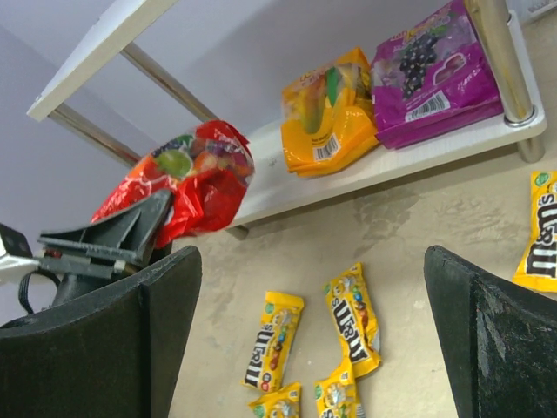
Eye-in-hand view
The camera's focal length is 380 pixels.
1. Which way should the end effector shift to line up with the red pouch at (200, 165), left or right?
Left.
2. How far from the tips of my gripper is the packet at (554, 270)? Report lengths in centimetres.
27.9 centimetres.
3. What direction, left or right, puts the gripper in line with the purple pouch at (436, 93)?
Right.
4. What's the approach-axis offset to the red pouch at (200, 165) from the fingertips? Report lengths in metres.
0.212 metres.
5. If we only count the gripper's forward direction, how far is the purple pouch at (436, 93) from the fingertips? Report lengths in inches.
10.3 inches.
